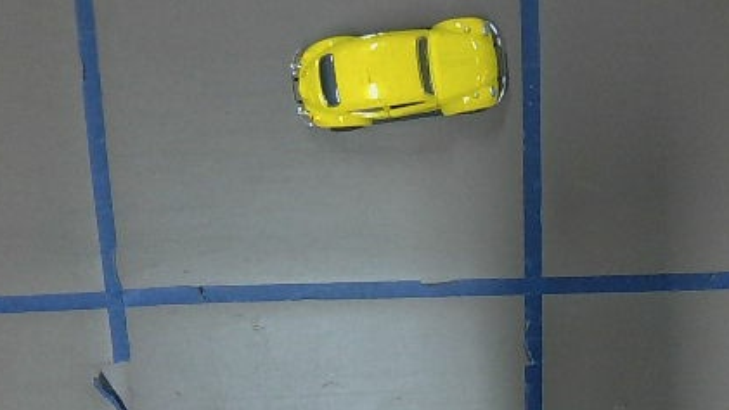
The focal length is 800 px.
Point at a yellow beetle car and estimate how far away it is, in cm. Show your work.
Location: (440, 70)
Edges: (295, 88), (504, 59)
Size in the image = √((504 - 295)² + (88 - 59)²) = 211 px
Actual size ≈ 11.2 cm
Depth = focal length × actual size / size in the image = 800 × 11.2 / 211 = 42.5 cm
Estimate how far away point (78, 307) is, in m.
0.47
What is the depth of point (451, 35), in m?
0.41
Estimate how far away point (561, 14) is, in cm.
43.4
